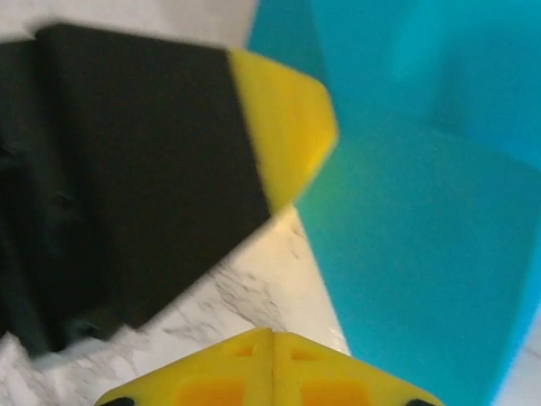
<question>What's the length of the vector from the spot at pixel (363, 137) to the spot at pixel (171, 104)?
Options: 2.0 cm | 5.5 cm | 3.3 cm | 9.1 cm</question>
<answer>5.5 cm</answer>
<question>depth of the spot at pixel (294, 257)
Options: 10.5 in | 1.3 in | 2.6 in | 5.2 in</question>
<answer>5.2 in</answer>
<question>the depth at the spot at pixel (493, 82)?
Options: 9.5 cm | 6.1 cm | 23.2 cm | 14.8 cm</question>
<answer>9.5 cm</answer>
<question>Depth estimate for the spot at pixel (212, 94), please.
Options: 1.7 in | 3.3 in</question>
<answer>3.3 in</answer>
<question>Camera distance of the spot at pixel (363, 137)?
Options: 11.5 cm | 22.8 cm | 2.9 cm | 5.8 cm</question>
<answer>11.5 cm</answer>
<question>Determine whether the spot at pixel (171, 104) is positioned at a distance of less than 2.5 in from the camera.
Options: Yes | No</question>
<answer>No</answer>
